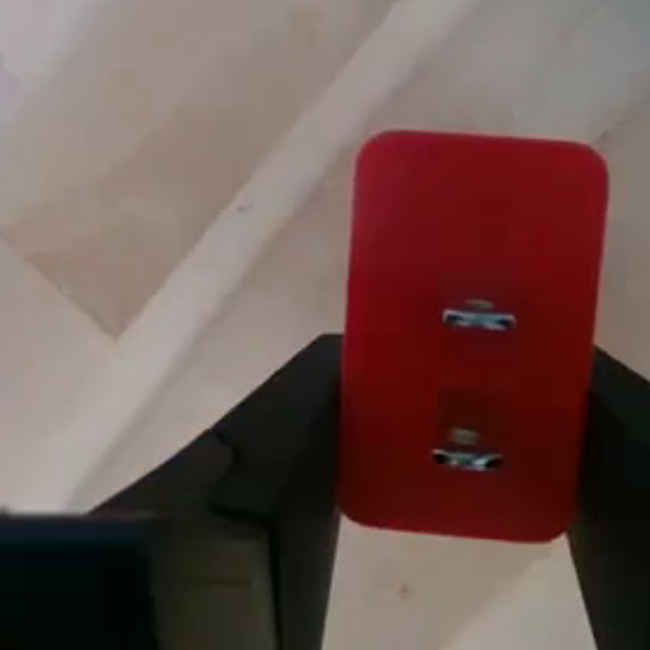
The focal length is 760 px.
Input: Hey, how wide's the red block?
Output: 1.1 inches.
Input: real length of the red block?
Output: 1.8 inches.
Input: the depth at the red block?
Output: 3.3 inches.
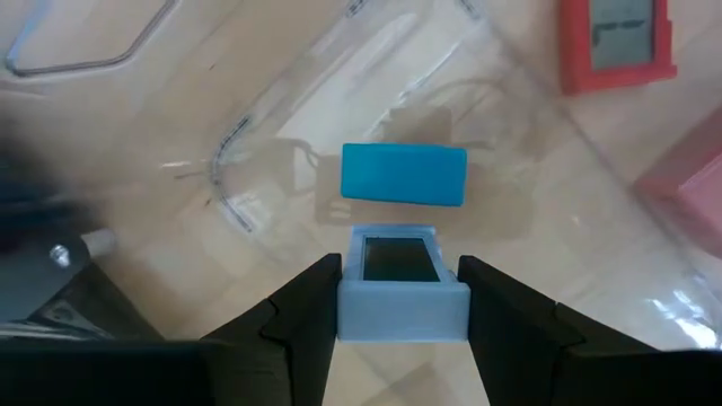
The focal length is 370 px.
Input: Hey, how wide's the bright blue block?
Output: 0.6 inches.
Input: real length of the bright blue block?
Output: 1.4 inches.
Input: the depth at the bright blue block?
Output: 4.0 inches.
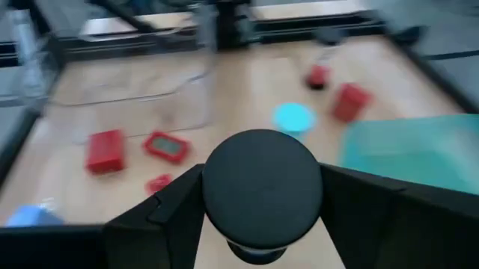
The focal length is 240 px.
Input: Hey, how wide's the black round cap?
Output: 1.7 inches.
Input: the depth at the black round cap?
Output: 3.4 inches.
